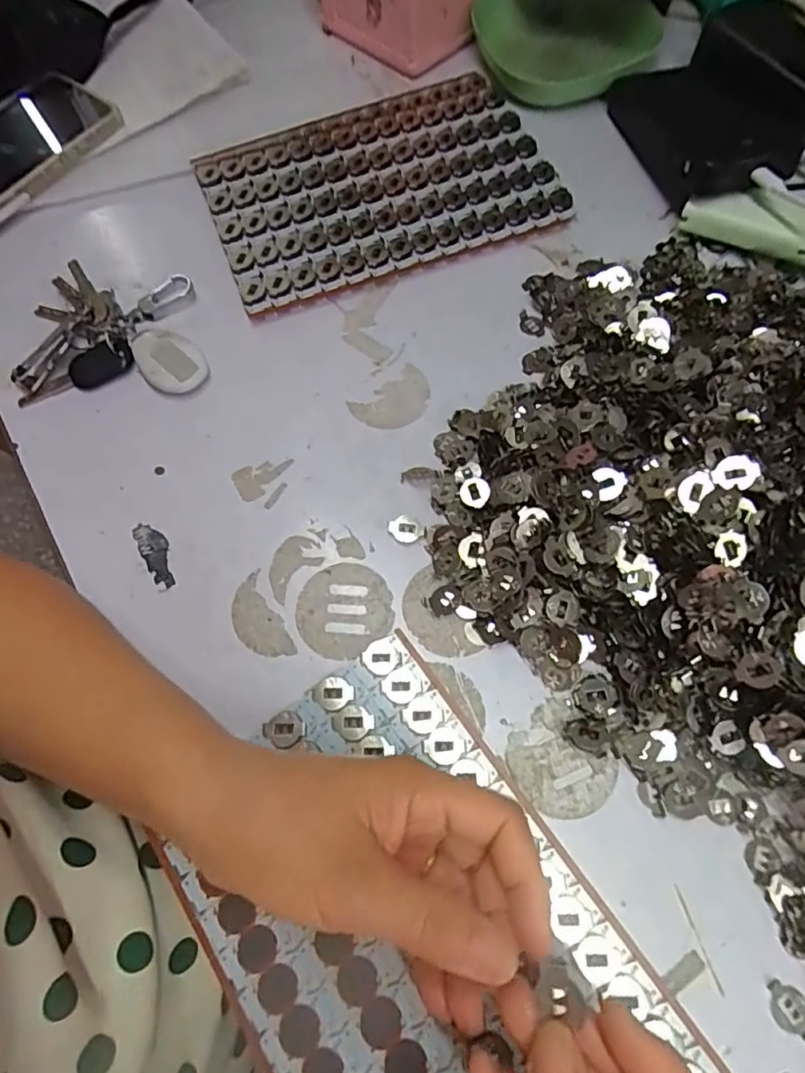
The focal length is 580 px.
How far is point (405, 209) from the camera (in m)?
0.430
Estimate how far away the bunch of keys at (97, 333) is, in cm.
40.6
